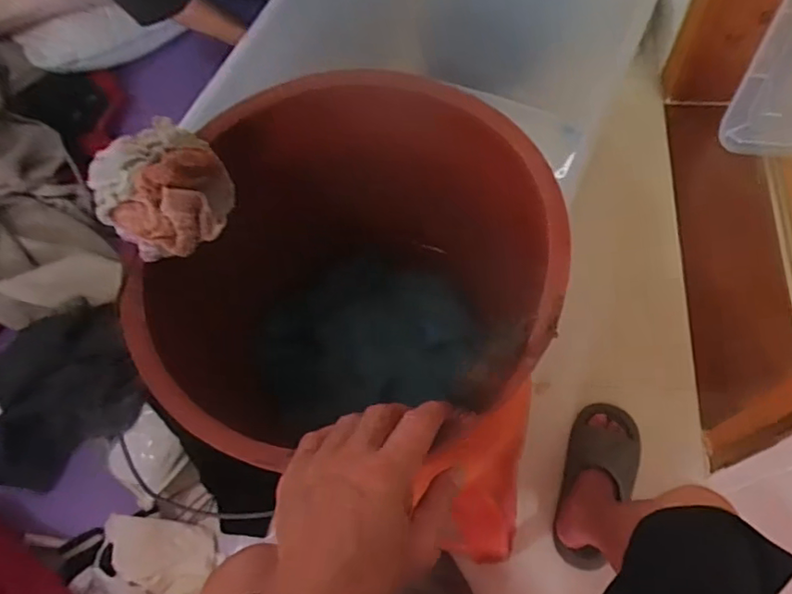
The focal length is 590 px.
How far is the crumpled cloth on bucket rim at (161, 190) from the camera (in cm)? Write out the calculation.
Edges: (121, 136), (192, 253)
True span ≈ 10.1 cm
Apparent span = sqrt((192 - 121)^2 + (253 - 136)^2) = 137 px
Distance from the camera = focal length * true span / apparent span = 590 * 10.1 / 137 = 43.5 cm
